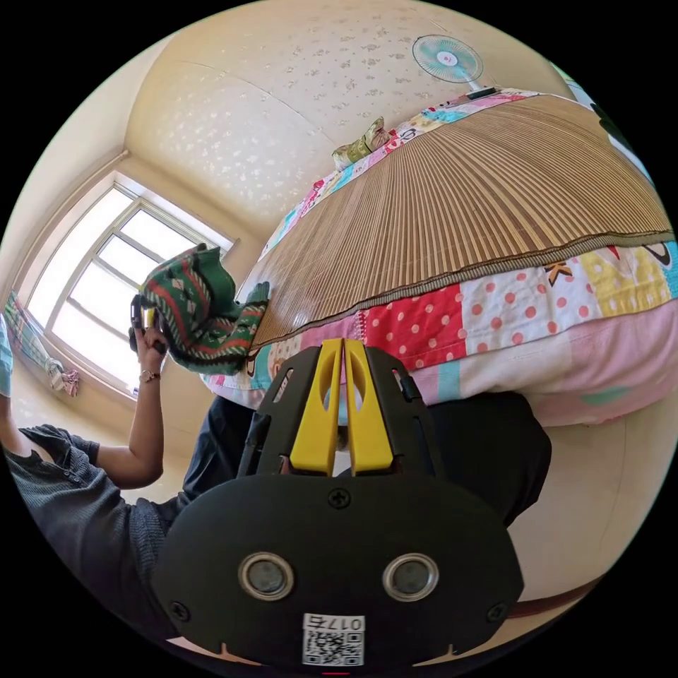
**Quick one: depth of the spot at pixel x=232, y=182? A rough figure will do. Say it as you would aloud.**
Sixty-two inches

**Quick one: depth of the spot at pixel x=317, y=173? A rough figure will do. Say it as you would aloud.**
Fifty-six inches

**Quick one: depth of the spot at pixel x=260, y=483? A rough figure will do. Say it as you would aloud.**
Two inches

